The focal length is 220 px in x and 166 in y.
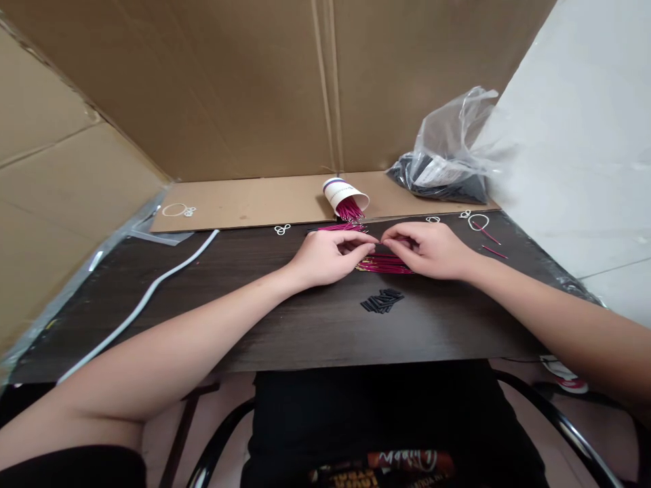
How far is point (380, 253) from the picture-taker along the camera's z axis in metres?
0.364

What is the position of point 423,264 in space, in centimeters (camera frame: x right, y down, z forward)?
(12.8, 3.6, 26.7)

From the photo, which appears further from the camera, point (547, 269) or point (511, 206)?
point (511, 206)

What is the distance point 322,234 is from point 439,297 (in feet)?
0.705

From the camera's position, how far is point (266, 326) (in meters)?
0.314

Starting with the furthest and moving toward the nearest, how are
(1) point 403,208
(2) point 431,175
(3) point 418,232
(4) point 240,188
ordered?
(4) point 240,188 → (1) point 403,208 → (2) point 431,175 → (3) point 418,232

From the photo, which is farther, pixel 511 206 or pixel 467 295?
pixel 511 206

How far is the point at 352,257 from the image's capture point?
29.6 centimetres

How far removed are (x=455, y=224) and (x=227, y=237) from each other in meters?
0.454

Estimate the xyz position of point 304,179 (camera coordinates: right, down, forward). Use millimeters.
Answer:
(-49, -204, 532)

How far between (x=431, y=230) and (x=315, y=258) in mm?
156

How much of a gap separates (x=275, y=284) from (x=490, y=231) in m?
0.407

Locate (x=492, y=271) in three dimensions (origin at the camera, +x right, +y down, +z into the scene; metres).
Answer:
(0.207, 0.045, 0.242)

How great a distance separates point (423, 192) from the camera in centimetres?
41.3

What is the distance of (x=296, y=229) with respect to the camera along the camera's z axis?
440mm

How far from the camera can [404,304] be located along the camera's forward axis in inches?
11.94

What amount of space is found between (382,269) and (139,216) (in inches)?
21.03

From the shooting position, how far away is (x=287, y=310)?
0.325 m

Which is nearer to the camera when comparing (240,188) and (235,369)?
(235,369)

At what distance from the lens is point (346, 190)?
397 millimetres

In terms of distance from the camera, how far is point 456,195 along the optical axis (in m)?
0.414

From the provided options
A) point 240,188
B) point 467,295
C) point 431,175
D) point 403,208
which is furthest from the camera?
point 240,188

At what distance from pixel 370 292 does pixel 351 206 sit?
0.754ft
